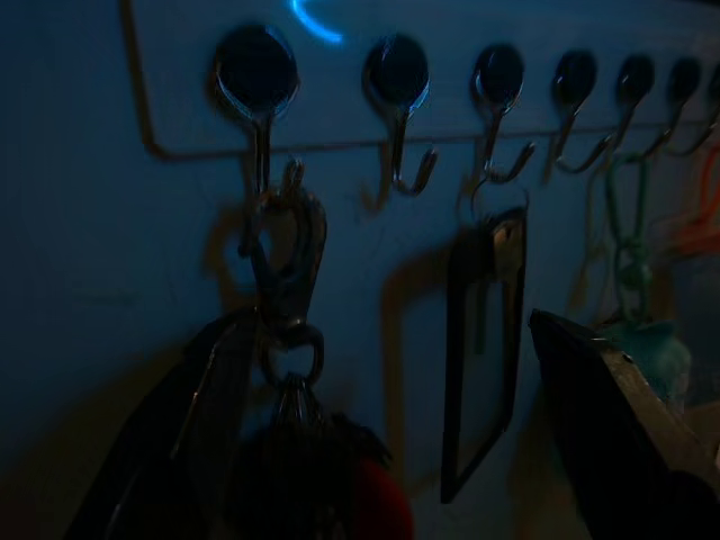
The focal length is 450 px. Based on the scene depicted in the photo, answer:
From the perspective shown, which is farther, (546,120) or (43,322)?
(546,120)

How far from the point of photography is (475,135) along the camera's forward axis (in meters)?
0.148

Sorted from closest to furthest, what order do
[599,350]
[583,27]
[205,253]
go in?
[599,350], [205,253], [583,27]

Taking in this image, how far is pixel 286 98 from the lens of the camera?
105 mm

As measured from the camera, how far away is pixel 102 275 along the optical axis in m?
0.097

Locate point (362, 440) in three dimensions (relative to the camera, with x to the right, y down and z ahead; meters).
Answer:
(0.001, 0.049, 0.131)

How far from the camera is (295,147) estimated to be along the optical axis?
113mm

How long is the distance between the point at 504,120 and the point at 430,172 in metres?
0.037

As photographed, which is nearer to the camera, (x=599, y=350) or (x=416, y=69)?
(x=599, y=350)

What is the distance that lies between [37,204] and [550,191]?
16.9 centimetres

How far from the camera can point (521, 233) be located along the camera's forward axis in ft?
0.544

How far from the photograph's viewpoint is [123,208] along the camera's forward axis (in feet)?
0.316

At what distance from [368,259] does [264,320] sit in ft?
0.130

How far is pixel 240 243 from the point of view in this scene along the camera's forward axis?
4.33 inches

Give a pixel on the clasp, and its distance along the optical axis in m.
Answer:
(288, 263), 0.115 m

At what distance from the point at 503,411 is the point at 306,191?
0.140 m

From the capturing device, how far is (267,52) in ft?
0.329

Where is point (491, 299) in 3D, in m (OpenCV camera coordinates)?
(0.049, 0.011, 0.170)
